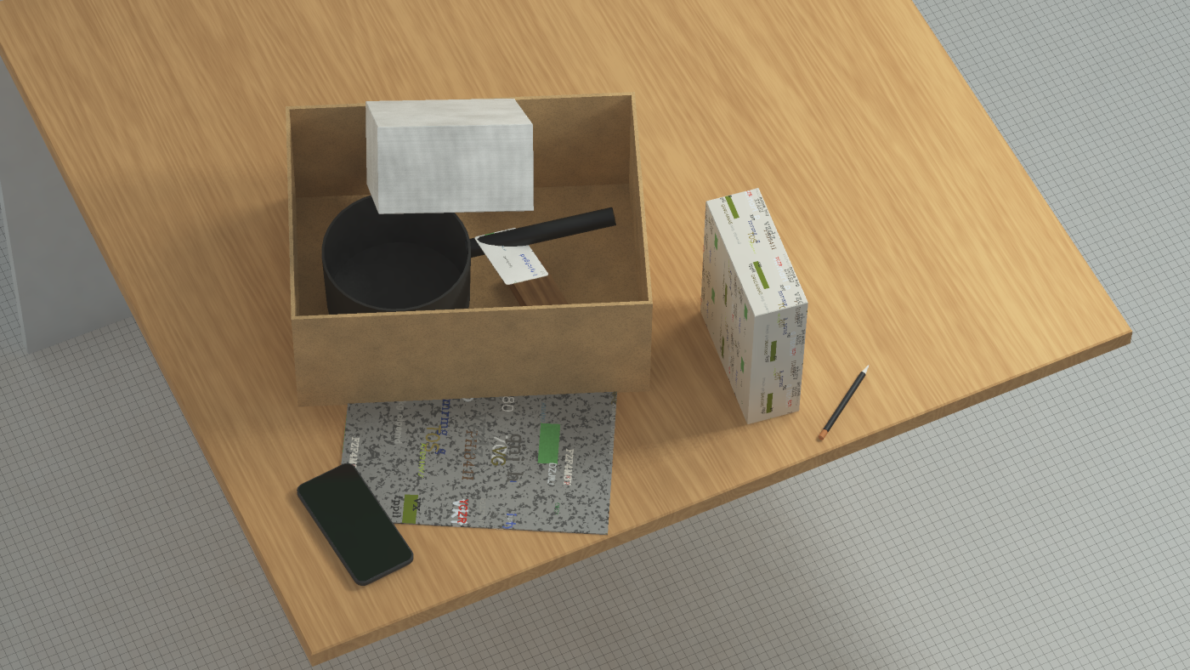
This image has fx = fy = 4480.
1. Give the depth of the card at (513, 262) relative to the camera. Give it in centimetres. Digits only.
508
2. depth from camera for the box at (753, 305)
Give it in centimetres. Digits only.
491
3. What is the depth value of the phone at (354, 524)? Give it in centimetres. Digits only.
498
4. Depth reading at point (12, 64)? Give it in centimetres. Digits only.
537
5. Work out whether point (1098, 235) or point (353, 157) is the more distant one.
point (1098, 235)
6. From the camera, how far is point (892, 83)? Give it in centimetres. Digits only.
537
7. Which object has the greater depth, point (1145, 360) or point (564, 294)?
point (1145, 360)
